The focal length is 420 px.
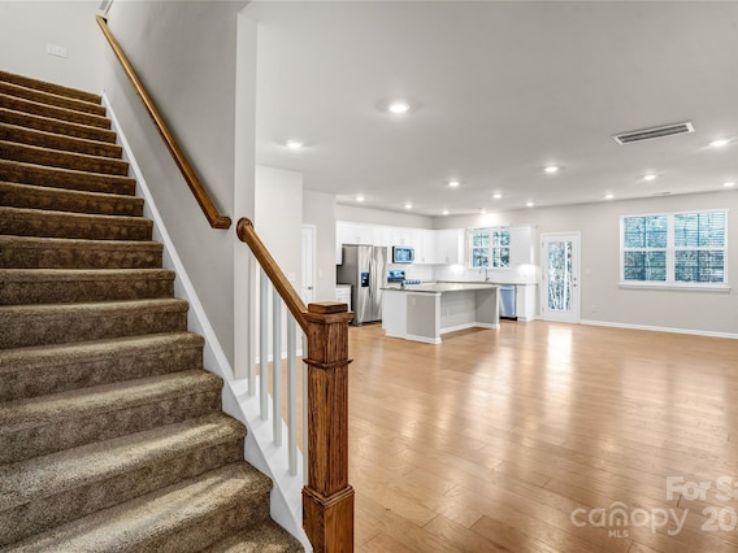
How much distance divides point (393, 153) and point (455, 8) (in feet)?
9.21

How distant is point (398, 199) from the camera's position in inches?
330

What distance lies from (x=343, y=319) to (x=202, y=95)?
1.77m

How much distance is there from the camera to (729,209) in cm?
710

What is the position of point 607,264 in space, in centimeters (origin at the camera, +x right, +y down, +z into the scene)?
(492, -26, 854)

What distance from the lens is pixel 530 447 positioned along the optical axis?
9.81ft

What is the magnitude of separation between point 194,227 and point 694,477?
344cm

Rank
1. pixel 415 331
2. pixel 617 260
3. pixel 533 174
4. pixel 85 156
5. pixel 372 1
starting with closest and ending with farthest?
1. pixel 372 1
2. pixel 85 156
3. pixel 533 174
4. pixel 415 331
5. pixel 617 260

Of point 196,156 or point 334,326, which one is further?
point 196,156

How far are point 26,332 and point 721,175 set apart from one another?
26.0ft

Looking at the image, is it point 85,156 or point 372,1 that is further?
point 85,156

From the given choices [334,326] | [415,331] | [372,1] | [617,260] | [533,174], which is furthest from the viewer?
[617,260]

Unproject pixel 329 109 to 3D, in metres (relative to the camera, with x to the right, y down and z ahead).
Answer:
(-0.34, -1.43, 3.63)

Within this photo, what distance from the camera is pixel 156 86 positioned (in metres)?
3.21

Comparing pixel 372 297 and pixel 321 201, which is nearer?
pixel 321 201

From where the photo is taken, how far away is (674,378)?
4.71 meters

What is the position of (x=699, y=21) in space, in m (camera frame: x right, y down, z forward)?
(1.77, -1.37, 2.20)

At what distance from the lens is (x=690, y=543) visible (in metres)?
1.97

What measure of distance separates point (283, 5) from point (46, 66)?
463 centimetres

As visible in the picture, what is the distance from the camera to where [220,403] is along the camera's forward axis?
2190 mm

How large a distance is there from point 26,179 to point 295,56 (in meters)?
1.95

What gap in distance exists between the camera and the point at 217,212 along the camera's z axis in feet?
7.43

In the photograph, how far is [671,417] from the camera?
3.55 m
